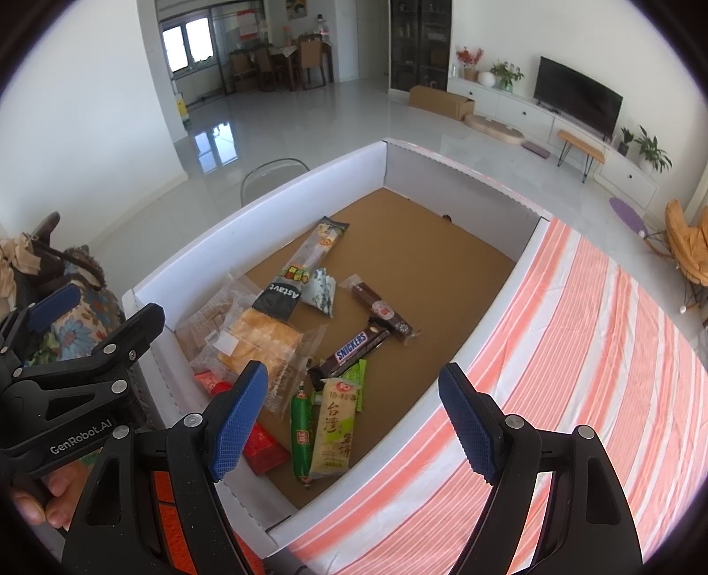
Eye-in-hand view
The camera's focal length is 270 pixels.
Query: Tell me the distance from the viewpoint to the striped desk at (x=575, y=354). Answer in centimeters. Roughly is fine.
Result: Close to 27 centimeters.
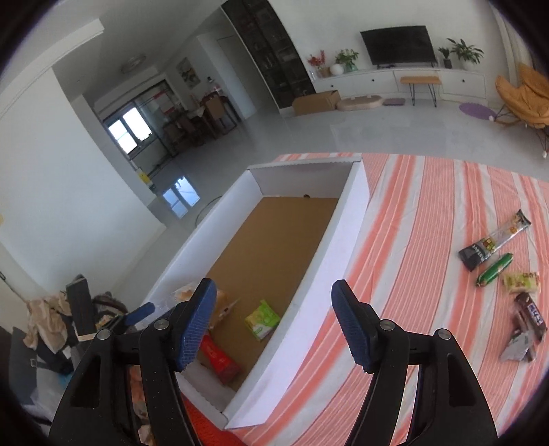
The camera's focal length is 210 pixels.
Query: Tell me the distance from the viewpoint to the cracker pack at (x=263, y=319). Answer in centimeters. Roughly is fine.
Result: Close to 33 centimeters.
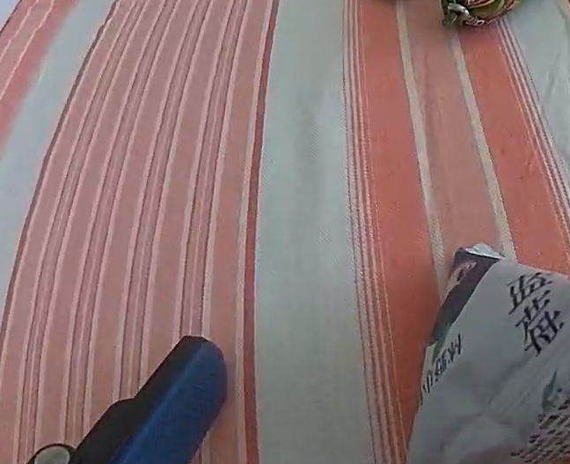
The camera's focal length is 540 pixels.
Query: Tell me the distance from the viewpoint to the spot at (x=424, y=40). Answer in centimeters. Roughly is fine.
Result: Close to 17 centimeters.
